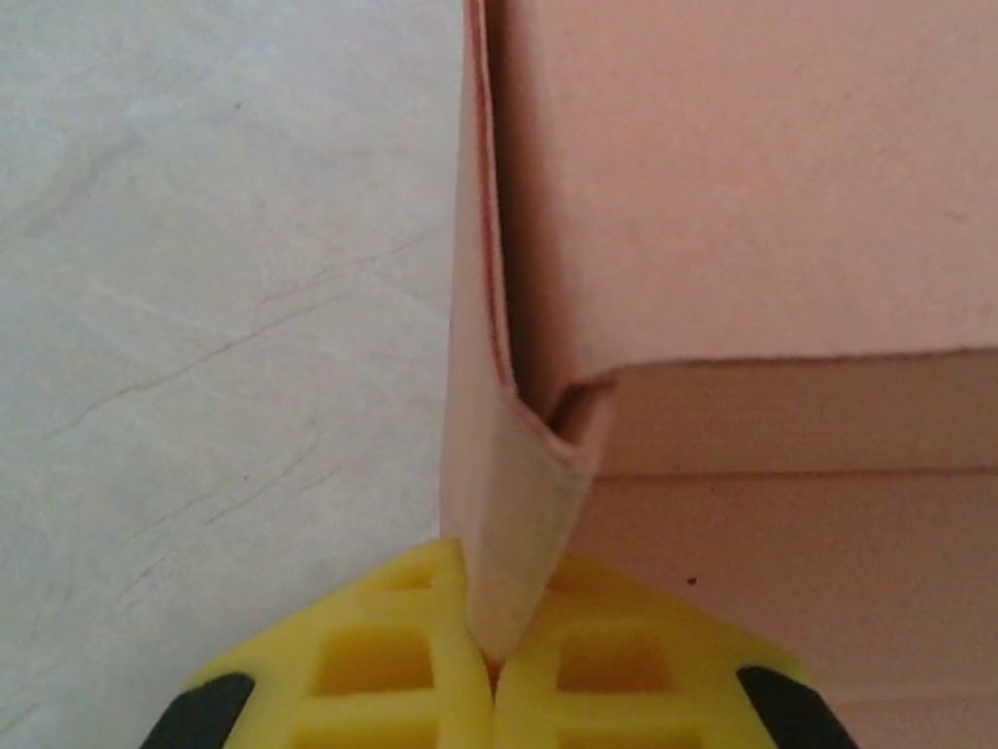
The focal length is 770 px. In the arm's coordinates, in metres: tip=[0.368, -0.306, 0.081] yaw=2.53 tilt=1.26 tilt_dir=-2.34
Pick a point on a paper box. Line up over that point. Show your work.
Paper box: at (808, 162)
Spot straight below the gripper: (491, 589)
Gap right in the picture ≈ -0.006 m (measured parallel to the ground, though from here the point appears right of the landing spot)
Gap up in the picture ≈ 0.003 m
Picture right, in the arm's axes = (cos(yaw), sin(yaw)) = (cos(2.53), sin(2.53)) = (-0.819, 0.574)
Picture up, in the arm's axes = (-sin(yaw), cos(yaw)) = (-0.574, -0.819)
Move = gap right * picture right + gap up * picture up = -0.006 * (-0.819, 0.574) + 0.003 * (-0.574, -0.819) = (0.003, -0.006) m
New position = tip + move = (0.368, -0.306) + (0.003, -0.006) = (0.371, -0.312) m
Distance to move = sqrt(0.003^2 + (-0.006)^2) = 0.007 m
Lined up to begin with (within 0.02 m)? 0.007 < 0.02, so yes
